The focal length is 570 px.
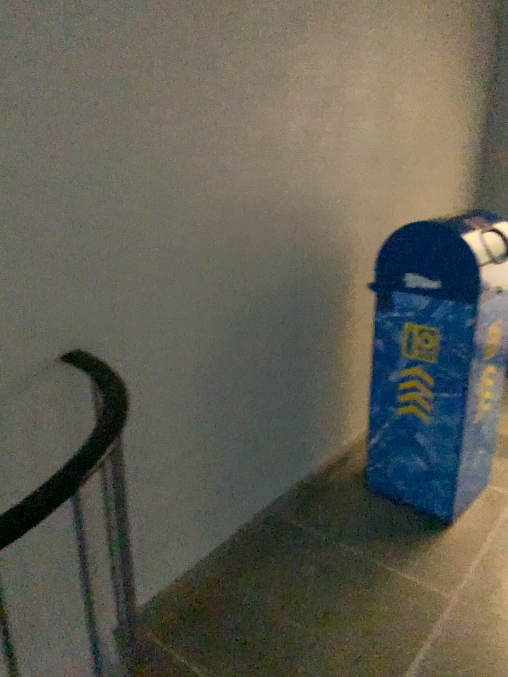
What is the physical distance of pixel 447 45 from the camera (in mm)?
2484

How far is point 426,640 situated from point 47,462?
1162 mm

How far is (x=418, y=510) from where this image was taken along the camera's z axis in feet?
7.13

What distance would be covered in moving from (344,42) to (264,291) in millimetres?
863

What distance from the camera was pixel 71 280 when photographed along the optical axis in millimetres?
1254

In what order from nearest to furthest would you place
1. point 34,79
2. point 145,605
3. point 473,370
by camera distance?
point 34,79 < point 145,605 < point 473,370

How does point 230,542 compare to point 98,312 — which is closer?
point 98,312

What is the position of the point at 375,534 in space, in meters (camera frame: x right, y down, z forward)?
(0.44, 0.73, 2.05)

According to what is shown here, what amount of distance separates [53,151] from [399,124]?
156 cm

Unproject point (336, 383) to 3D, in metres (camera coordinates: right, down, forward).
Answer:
(0.34, 0.21, 2.32)

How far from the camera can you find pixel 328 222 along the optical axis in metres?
2.03

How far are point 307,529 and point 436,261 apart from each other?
41.5 inches

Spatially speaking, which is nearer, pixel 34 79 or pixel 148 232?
pixel 34 79

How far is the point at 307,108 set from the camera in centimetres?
179

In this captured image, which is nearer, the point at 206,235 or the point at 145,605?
the point at 206,235

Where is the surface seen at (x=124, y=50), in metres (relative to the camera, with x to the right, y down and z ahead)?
(-0.28, -0.61, 1.24)

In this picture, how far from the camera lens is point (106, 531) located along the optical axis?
1471 millimetres

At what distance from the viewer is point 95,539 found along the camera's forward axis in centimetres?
145

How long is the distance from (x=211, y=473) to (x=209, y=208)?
2.69ft

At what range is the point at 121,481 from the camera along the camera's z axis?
3.53 feet

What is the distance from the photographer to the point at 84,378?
4.36 feet

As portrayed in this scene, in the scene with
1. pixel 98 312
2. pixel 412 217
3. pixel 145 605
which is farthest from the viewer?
pixel 412 217

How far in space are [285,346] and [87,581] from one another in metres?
0.95
